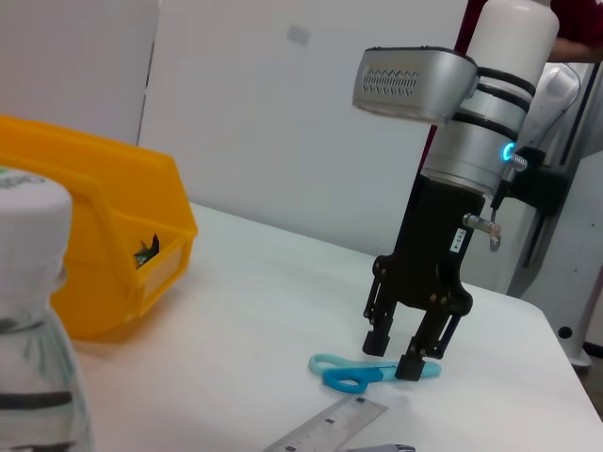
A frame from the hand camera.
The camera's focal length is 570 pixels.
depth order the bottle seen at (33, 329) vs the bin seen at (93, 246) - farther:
bin
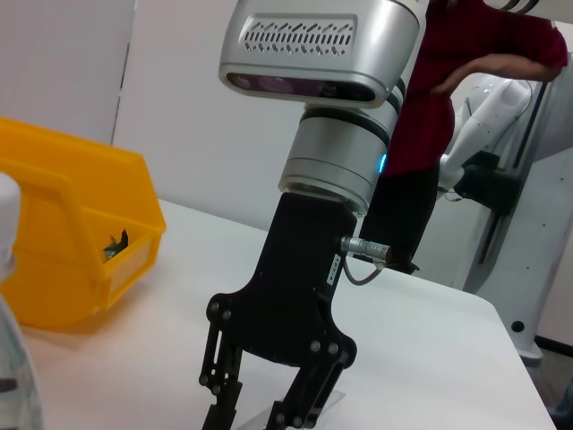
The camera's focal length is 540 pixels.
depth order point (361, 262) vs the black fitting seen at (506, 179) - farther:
black fitting seen at (506, 179)
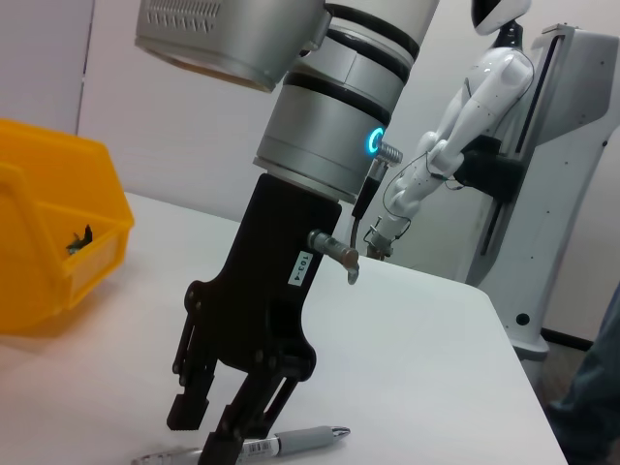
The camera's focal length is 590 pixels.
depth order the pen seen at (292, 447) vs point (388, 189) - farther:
point (388, 189)
